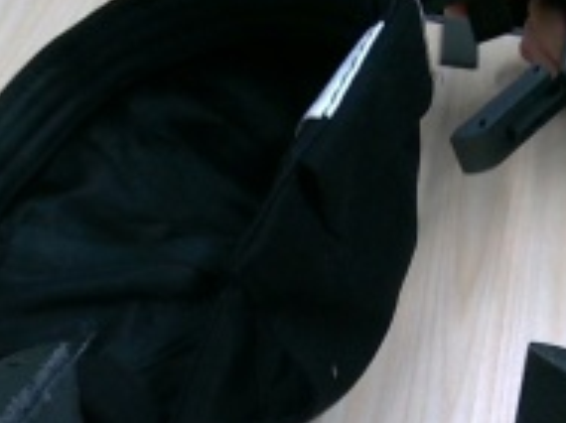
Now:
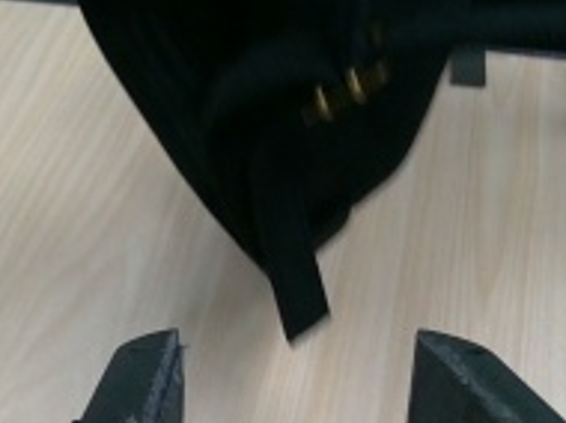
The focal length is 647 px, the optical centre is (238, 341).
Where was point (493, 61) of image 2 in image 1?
[485, 45]
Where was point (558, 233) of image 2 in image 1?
[545, 232]
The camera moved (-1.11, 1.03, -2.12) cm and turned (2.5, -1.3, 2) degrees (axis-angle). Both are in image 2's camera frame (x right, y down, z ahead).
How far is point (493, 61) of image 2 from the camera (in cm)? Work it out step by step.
Match in image 1: (485, 45)
Lens distortion: small
Corrected for the turn = (485, 45) rotated by (-2.5, 1.3, -2) degrees = (487, 68)
Disparity in y = 68 - 61 = 7 px, too small to triangulate
Depth by eye ≈ 39.5 cm
